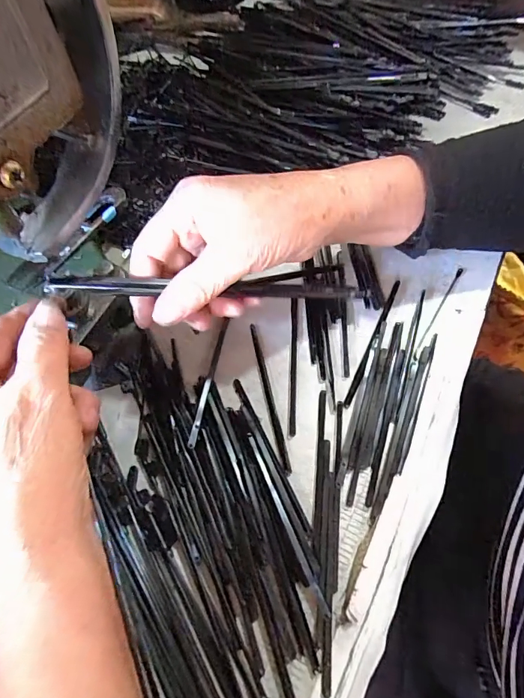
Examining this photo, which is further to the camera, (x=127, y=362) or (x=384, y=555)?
(x=127, y=362)

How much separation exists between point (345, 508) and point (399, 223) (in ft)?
0.547

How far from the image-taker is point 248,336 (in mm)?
286

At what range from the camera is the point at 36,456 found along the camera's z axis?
6.15 inches

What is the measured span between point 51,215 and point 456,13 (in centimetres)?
45.6

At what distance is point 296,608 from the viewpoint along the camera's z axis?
213mm

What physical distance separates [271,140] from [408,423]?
241 millimetres

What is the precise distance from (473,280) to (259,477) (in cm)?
20.1

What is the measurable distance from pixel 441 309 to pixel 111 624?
25.5 centimetres

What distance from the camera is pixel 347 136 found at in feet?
1.109

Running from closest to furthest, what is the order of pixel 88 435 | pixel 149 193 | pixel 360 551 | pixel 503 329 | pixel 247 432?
pixel 88 435
pixel 360 551
pixel 247 432
pixel 149 193
pixel 503 329

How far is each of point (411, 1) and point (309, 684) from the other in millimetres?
590

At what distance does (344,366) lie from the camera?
0.272m

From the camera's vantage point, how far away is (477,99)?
38.8 cm

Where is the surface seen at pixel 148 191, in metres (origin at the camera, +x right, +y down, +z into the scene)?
(-0.091, -0.127, 0.345)

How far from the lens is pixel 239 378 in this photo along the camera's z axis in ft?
0.901

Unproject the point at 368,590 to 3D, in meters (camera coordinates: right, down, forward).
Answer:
(0.052, 0.118, 0.210)

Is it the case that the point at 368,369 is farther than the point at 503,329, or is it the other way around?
the point at 503,329

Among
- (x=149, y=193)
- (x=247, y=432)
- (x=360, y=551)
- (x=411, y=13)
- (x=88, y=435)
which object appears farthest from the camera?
(x=411, y=13)

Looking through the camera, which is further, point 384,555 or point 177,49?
point 177,49

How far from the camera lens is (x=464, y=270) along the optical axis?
0.302m

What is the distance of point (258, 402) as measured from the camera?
0.872 feet

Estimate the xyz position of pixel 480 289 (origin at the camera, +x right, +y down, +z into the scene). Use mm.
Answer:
(151, -41, 294)
